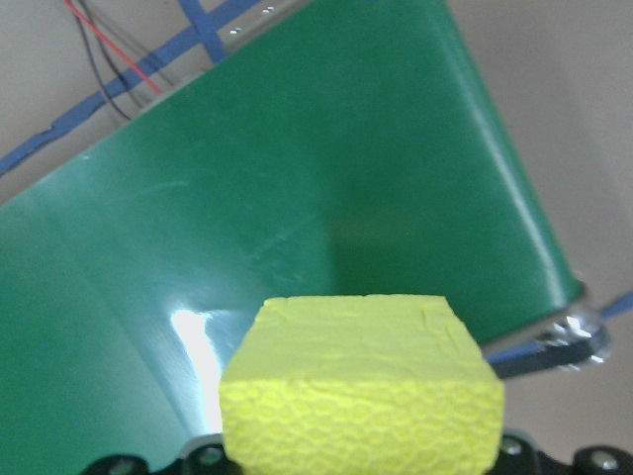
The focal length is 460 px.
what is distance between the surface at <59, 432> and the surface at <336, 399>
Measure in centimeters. 18.4
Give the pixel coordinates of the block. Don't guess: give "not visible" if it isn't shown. <361, 380>
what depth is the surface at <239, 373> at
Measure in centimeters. 10.6
